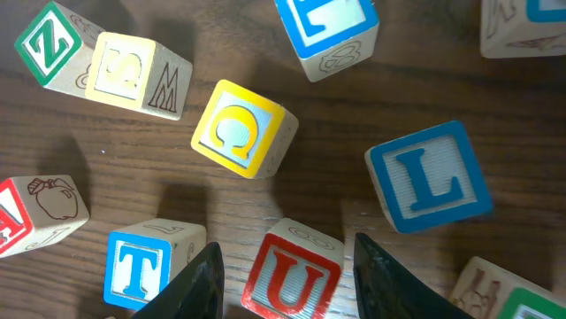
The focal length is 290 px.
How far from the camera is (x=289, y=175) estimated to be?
133 millimetres

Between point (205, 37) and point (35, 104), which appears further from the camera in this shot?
point (35, 104)

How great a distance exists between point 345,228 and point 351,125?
0.046 metres

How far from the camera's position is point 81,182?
161 millimetres

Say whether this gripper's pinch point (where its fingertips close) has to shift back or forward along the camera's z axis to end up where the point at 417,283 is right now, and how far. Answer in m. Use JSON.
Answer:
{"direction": "back", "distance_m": 0.031}

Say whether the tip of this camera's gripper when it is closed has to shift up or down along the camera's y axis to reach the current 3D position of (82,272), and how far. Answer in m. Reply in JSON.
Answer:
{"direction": "down", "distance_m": 0.029}

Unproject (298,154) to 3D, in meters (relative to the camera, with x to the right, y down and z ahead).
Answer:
(0.008, -0.002, 0.133)

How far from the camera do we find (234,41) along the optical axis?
0.142m

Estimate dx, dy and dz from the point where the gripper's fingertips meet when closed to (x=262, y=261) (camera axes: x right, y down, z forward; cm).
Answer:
(-0.6, 0.3, 1.0)

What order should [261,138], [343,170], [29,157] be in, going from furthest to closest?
[29,157] > [343,170] > [261,138]

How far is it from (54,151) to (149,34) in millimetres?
89

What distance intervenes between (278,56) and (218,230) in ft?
0.292

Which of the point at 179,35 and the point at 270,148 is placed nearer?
the point at 270,148

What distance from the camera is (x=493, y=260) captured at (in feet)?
0.373

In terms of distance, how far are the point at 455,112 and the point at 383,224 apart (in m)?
0.056

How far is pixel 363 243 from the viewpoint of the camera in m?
0.085

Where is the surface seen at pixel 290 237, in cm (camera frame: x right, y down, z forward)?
(0.4, 2.9, 10.6)

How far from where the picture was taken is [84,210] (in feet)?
0.514

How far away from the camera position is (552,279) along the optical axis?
109mm

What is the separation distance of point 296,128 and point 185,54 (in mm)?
71

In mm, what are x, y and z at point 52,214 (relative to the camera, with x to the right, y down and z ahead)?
(-112, 28, 140)

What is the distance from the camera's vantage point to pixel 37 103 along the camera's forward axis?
170 millimetres

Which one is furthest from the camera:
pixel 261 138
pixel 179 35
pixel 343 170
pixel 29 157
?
pixel 29 157

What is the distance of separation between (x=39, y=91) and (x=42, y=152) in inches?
1.45

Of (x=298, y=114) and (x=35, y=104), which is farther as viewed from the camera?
(x=35, y=104)

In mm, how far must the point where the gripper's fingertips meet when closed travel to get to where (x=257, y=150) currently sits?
40

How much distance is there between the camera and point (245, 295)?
0.105 meters
